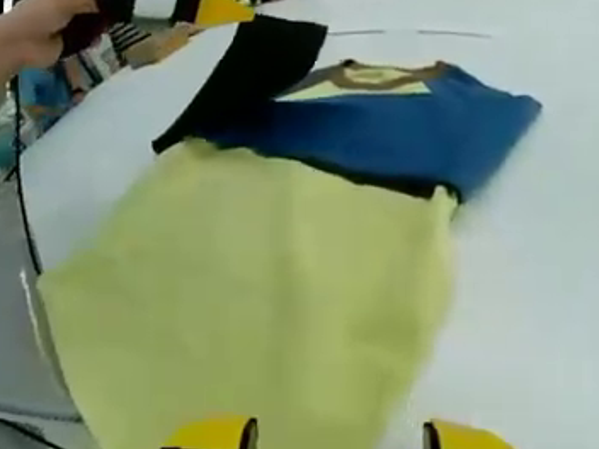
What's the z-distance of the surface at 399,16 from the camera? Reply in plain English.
Roughly 555 mm.
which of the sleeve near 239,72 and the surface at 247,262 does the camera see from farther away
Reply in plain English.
The sleeve near 239,72 sits farther back.
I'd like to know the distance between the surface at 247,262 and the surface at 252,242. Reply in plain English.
Roughly 17 mm in a straight line.
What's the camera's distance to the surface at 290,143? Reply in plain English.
Close to 306 mm.
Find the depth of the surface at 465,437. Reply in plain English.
I'd say 79 mm.
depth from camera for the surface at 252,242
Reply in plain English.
Close to 236 mm.
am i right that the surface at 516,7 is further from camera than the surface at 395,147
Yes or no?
yes
